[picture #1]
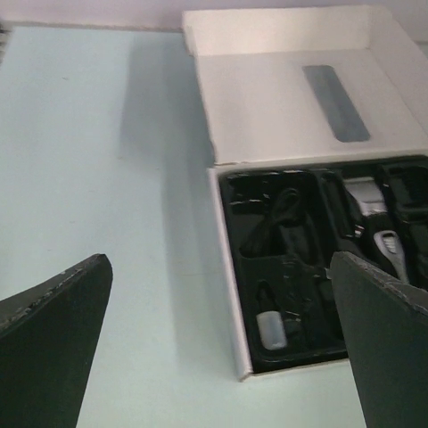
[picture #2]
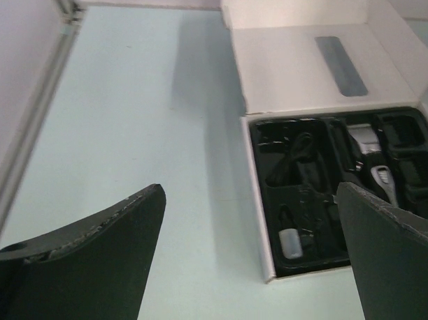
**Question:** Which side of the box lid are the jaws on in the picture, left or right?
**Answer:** left

